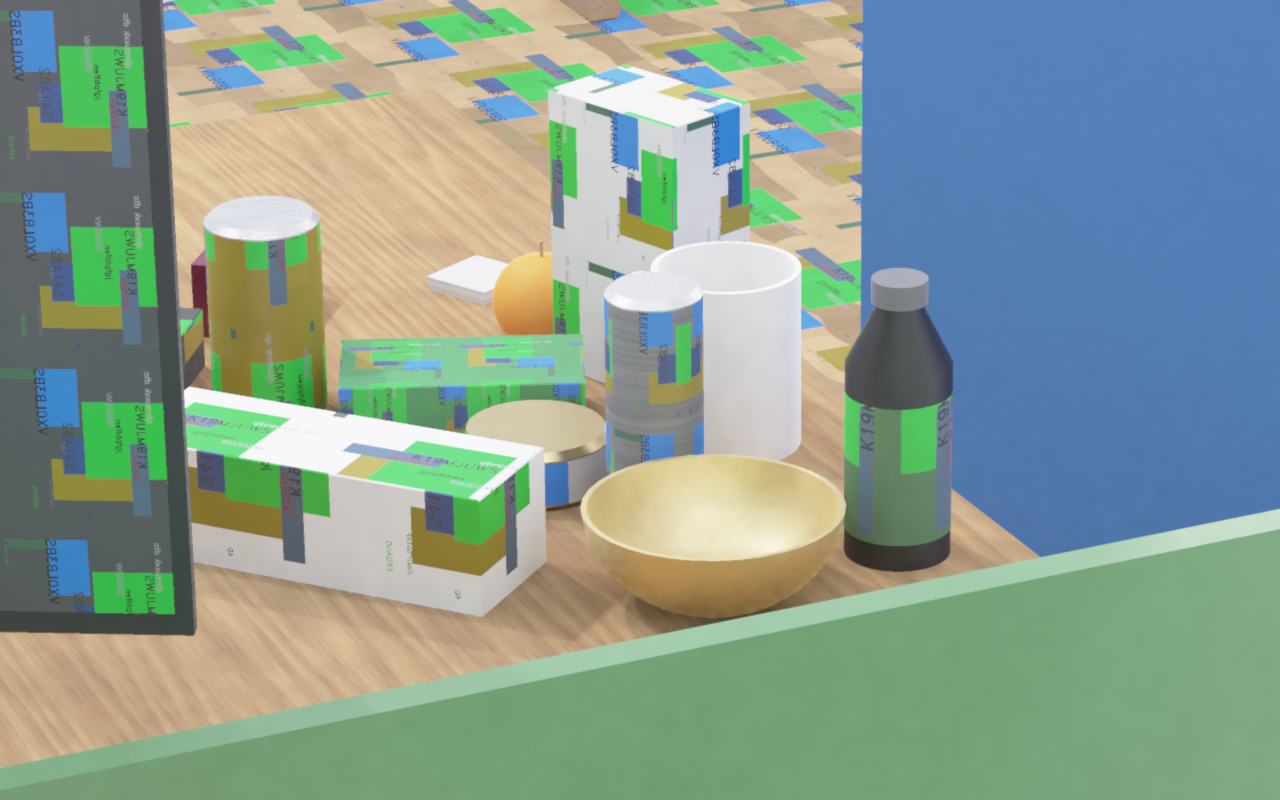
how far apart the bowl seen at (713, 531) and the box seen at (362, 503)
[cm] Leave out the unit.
19
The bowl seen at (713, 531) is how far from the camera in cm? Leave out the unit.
240
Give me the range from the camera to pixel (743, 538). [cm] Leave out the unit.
240
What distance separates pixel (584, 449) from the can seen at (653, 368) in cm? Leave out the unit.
9
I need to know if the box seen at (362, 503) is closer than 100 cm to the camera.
No.
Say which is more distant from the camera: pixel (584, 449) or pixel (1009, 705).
pixel (584, 449)
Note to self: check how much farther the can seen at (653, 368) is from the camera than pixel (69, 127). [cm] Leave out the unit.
34
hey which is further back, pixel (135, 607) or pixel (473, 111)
pixel (473, 111)
